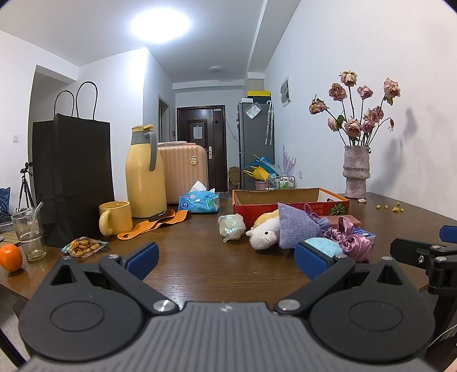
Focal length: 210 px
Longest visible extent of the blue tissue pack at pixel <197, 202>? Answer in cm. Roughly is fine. I make the blue tissue pack at pixel <197, 202> about 14 centimeters.
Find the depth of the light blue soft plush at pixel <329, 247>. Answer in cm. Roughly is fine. 34 centimeters, roughly.
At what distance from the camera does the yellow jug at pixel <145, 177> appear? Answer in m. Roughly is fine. About 0.65 meters.
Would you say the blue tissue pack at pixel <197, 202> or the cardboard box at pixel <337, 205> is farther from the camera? Probably the blue tissue pack.
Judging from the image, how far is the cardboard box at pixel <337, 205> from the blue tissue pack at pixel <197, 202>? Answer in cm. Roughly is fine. Straight line: 44 centimeters.
